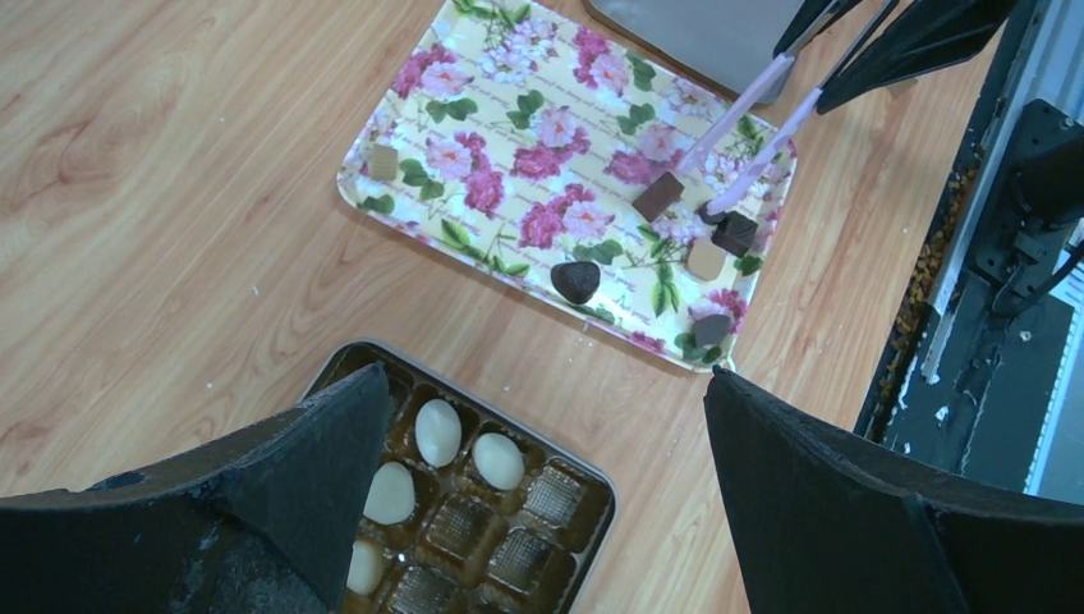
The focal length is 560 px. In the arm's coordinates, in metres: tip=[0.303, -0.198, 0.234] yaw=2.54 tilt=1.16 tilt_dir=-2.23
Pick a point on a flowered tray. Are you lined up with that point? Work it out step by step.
Flowered tray: at (536, 122)
Spot straight below the gripper: (506, 422)
Gap right in the picture ≈ 0.018 m
Gap up in the picture ≈ 0.223 m
Picture right, in the arm's axes = (cos(yaw), sin(yaw)) = (cos(2.54), sin(2.54)) = (-0.824, 0.566)
Picture up, in the arm's axes = (-sin(yaw), cos(yaw)) = (-0.566, -0.824)
Move = gap right × picture right + gap up × picture up = 0.018 × (-0.824, 0.566) + 0.223 × (-0.566, -0.824) = (-0.141, -0.174) m
Goal = tip + move = (0.303, -0.198) + (-0.141, -0.174) = (0.162, -0.372) m
Distance to move = √((-0.141)² + (-0.174)²) = 0.224 m
Lined up (within 0.02 m)? 0.224 ≥ 0.02, so no
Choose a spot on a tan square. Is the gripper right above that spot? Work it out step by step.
Tan square: at (706, 259)
Spot straight below the gripper: (506, 422)
Gap right in the picture ≈ 0.147 m
Gap up in the picture ≈ 0.124 m
Picture right, in the arm's axes = (cos(yaw), sin(yaw)) = (cos(2.54), sin(2.54)) = (-0.824, 0.566)
Picture up, in the arm's axes = (-sin(yaw), cos(yaw)) = (-0.566, -0.824)
Move = gap right × picture right + gap up × picture up = 0.147 × (-0.824, 0.566) + 0.124 × (-0.566, -0.824) = (-0.191, -0.019) m
Goal = tip + move = (0.303, -0.198) + (-0.191, -0.019) = (0.112, -0.217) m
Distance to move = √((-0.191)² + (-0.019)²) = 0.192 m
Lined up (within 0.02 m)? 0.192 ≥ 0.02, so no
